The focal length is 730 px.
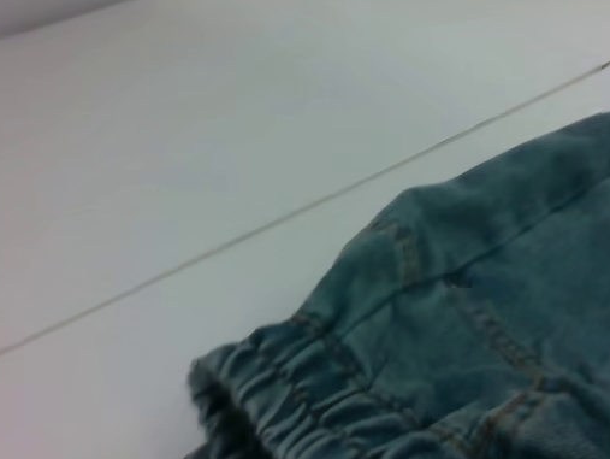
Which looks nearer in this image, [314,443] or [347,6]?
[314,443]

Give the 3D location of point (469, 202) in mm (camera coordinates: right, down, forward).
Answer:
(76, -12, 342)

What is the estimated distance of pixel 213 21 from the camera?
75.4 cm

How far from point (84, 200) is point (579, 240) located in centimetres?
28.9

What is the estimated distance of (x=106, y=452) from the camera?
278mm

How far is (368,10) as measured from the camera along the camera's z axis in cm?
70.2

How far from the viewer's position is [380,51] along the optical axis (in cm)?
60.1

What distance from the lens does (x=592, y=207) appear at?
0.355 metres

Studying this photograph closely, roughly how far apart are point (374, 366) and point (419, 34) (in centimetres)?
40.8

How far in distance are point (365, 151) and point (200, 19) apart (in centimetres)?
38.1

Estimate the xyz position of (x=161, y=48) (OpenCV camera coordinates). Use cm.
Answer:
(-13.6, -17.1, 70.1)

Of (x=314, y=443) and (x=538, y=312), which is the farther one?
(x=538, y=312)

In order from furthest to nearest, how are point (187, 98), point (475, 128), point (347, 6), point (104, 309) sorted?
point (347, 6) → point (187, 98) → point (475, 128) → point (104, 309)

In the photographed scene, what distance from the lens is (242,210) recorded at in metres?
0.418

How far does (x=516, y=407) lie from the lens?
260 millimetres

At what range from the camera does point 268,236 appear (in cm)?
39.0

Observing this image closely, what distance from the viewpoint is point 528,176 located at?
358 mm

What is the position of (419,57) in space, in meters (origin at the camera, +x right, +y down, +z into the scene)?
(0.088, -0.133, 0.578)

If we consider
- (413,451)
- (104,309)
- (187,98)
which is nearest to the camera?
(413,451)

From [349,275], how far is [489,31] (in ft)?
1.197

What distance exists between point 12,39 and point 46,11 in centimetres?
5.7

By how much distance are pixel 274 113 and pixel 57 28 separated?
1.370 feet

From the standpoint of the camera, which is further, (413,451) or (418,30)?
(418,30)
